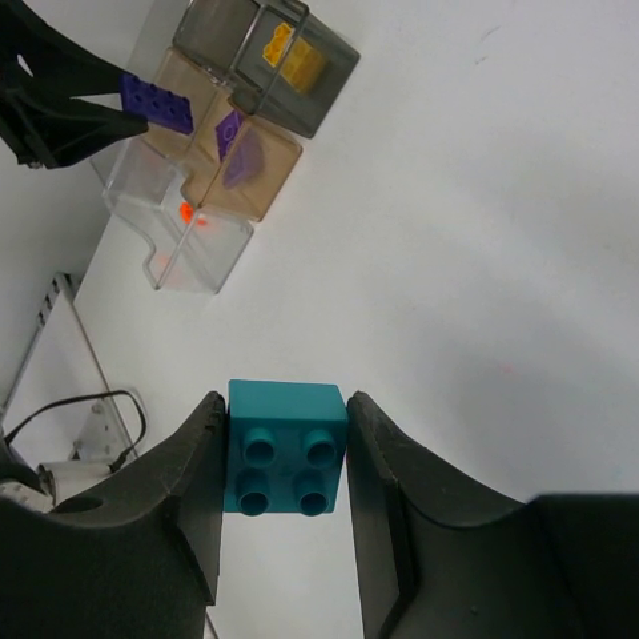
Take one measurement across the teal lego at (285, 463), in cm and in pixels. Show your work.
Physical span ≈ 3.5 cm
Edges: (283, 513), (289, 382)
Span in pixels = sqrt((289 - 283)^2 + (513 - 382)^2) = 131 px
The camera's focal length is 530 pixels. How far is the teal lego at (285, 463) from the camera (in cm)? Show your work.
Depth = focal length * physical span / span in pixels = 530 * 3.5 / 131 = 14.2 cm
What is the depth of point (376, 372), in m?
0.353
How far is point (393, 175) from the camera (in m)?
0.360
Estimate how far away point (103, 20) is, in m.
0.588
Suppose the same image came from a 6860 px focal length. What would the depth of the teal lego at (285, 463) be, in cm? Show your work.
Depth = focal length * physical span / span in pixels = 6860 * 3.5 / 131 = 183.3 cm
